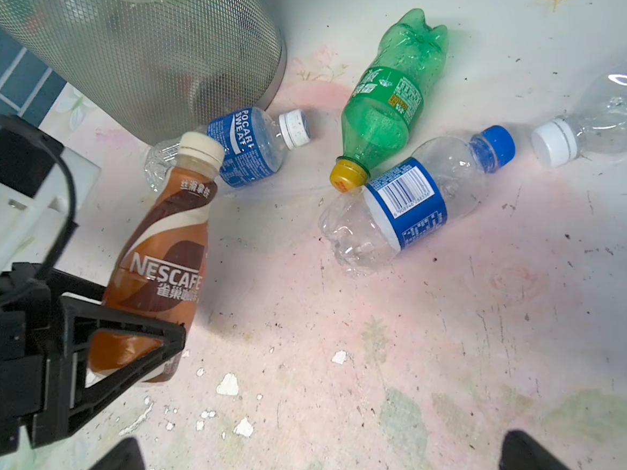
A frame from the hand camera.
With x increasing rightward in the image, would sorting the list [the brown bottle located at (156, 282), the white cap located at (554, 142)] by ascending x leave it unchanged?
Yes
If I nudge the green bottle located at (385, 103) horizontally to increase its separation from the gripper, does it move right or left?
Right
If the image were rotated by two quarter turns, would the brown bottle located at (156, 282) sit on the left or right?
Right
